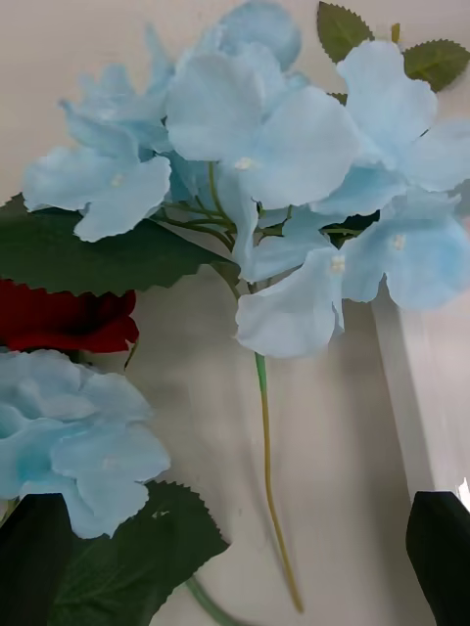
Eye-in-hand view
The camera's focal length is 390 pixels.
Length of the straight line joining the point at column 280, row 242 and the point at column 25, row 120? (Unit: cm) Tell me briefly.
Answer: Close to 16.5 cm.
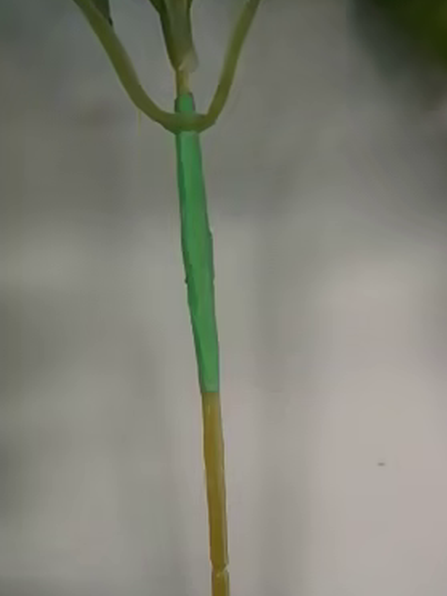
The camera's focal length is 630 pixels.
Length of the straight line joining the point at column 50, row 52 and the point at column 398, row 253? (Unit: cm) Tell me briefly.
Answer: Close to 7.8 cm.
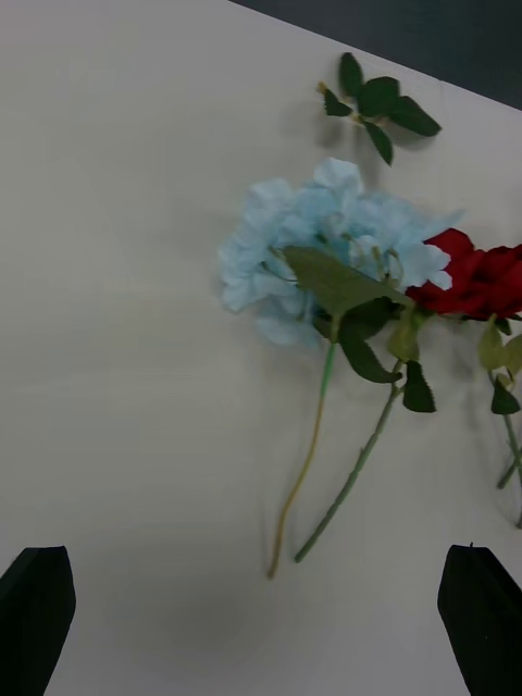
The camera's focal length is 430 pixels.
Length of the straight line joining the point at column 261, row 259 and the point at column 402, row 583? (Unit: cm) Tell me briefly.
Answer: Close to 33.2 cm.
